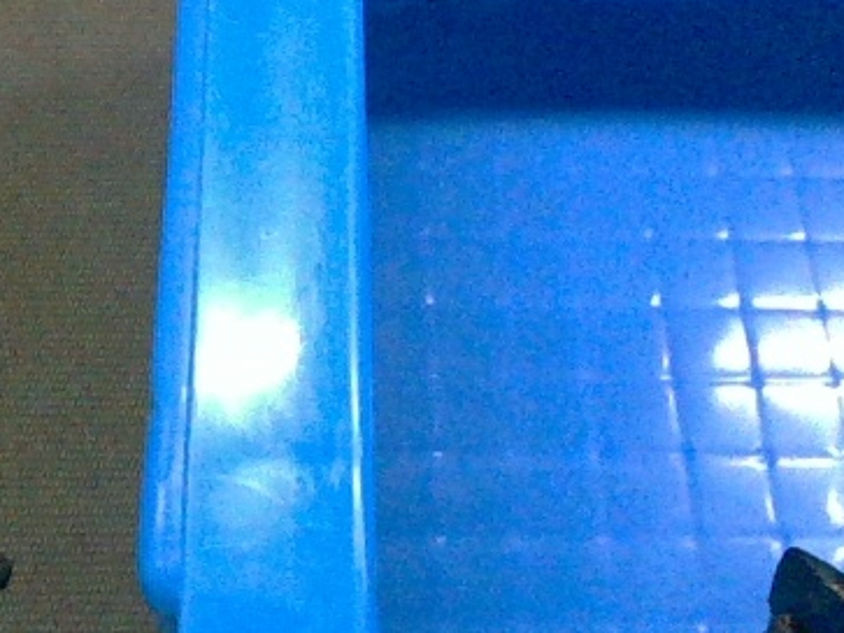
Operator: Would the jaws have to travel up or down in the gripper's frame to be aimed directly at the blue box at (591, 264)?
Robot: Down
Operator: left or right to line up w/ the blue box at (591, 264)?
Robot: Right
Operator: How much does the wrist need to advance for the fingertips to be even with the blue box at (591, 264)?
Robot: About 17.0 cm
